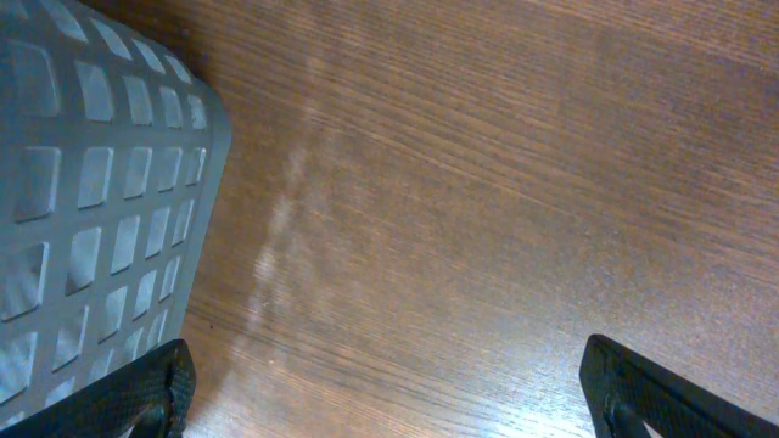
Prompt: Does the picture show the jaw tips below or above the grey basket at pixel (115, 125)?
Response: Below

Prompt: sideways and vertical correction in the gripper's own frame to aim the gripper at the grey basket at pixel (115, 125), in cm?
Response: Left: 10.6 cm and up: 3.8 cm

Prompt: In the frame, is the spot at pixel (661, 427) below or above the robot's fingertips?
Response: Below

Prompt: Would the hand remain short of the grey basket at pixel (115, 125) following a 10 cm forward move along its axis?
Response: No

